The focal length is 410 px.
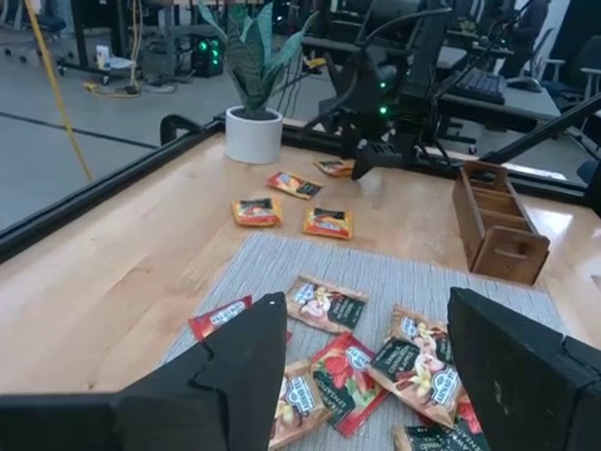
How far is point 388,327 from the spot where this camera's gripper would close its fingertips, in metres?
0.284

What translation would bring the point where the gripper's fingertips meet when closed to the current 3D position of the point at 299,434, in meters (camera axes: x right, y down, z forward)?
(-0.017, 0.117, 0.156)

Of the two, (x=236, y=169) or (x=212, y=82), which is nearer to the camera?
(x=236, y=169)

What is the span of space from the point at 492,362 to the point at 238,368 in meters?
0.050

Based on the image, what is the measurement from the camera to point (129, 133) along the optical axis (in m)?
3.052

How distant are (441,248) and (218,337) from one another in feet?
1.570

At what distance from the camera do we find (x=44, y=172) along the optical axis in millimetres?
2393

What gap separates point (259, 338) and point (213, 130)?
74.0cm

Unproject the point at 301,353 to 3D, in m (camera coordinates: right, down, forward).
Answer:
(0.001, 0.105, 0.332)

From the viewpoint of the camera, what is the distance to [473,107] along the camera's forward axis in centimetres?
114.1

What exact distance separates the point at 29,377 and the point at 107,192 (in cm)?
27.9

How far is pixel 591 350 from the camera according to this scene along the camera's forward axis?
0.066m

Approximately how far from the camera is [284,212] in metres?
0.551

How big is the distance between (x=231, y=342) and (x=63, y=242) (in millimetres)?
437

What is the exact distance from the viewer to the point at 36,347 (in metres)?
0.322

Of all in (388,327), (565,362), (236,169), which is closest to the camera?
(565,362)

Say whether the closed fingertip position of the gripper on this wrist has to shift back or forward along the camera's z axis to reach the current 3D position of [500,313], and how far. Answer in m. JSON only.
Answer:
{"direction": "back", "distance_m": 0.025}

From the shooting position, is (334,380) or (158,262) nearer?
(334,380)

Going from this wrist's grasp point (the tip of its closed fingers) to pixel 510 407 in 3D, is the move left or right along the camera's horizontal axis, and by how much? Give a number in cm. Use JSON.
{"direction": "right", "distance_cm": 2.2}

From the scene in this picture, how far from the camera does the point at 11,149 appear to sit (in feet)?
8.597

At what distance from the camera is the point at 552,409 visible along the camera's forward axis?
6.1 cm

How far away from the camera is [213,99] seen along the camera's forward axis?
4046mm

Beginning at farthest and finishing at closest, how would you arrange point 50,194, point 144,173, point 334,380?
point 50,194 > point 144,173 > point 334,380

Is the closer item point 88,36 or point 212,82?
point 88,36

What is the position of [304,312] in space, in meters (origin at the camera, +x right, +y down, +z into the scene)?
(0.004, 0.078, 0.366)

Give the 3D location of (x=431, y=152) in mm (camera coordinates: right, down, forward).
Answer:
(260, -145, 791)

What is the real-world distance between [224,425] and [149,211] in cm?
48.9
